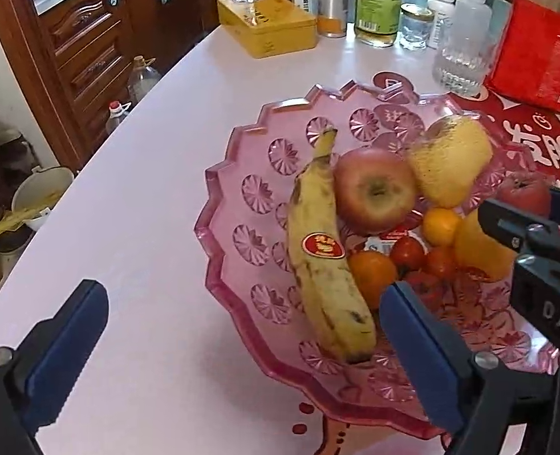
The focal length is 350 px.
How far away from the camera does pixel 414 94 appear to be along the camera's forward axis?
282mm

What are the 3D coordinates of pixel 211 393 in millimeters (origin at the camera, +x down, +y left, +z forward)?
(107, 41, 203)

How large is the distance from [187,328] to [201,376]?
0.04m

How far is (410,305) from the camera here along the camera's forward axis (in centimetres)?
10.0

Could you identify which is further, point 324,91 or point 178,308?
point 324,91

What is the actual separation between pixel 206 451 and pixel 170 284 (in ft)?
0.41

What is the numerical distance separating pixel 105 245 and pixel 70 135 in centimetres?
98.0

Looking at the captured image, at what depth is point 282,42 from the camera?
1.449 feet

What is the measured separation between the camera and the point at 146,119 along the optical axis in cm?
36.6

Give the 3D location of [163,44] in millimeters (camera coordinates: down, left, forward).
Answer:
(-917, 573, 1527)

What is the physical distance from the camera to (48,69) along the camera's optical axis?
815mm

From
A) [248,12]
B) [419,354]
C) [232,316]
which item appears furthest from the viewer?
[248,12]

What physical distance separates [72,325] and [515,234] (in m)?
0.17

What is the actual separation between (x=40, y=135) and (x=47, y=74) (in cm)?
25.7

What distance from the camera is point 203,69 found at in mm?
430

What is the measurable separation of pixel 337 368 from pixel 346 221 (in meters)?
0.11

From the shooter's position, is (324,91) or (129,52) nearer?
(324,91)

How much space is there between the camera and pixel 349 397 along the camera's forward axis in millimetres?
144

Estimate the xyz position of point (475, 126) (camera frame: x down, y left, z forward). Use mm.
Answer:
(-70, -148, 225)

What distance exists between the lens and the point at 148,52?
55.72 inches

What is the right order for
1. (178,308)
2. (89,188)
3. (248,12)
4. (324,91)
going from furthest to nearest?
(248,12), (89,188), (324,91), (178,308)

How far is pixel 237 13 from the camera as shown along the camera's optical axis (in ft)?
1.46

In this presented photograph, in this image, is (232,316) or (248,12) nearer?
(232,316)
